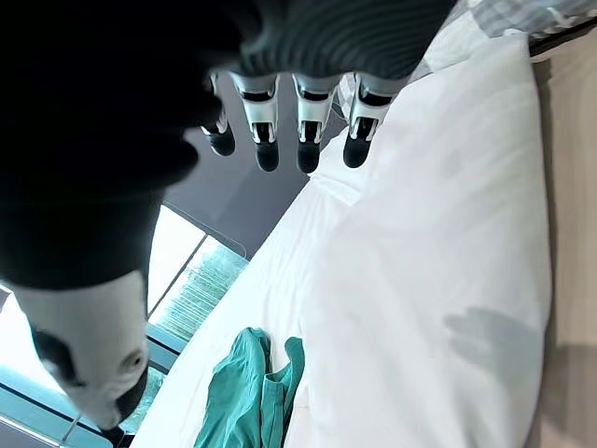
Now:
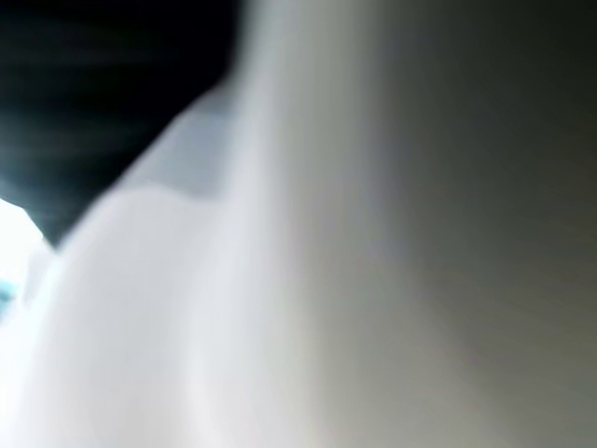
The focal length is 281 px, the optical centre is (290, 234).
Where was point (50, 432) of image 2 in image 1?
[310, 402]
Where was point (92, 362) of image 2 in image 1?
[321, 372]
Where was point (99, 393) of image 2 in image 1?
[326, 384]
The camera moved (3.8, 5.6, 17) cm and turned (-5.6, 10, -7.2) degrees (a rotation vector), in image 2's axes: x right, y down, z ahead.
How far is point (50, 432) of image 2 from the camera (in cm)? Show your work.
Match in image 1: (310, 402)
Lens distortion: small
Corrected for the turn = (310, 402) rotated by (5.6, -10, 7.2) degrees = (242, 366)
Shift in x = 242 − 50 = 192 px
Pixels from centre = 242 − 290 = -48 px
Depth = (focal length × move right − pixels from centre × move ahead) / shift = (281 × 3.8 − (-48) × 17) / 192 = (1067.8 − (-816)) / 192 = 1883.8 / 192 = 9.8 cm
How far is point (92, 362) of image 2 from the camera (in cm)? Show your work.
Match in image 1: (321, 372)
Lens distortion: small
Corrected for the turn = (321, 372) rotated by (5.6, -10, 7.2) degrees = (256, 339)
Shift in x = 256 − 92 = 164 px
Pixels from centre = 256 − 290 = -34 px
Depth = (focal length × move right − pixels from centre × move ahead) / shift = (281 × 3.8 − (-34) × 17) / 164 = (1067.8 − (-578)) / 164 = 1645.8 / 164 = 10.0 cm
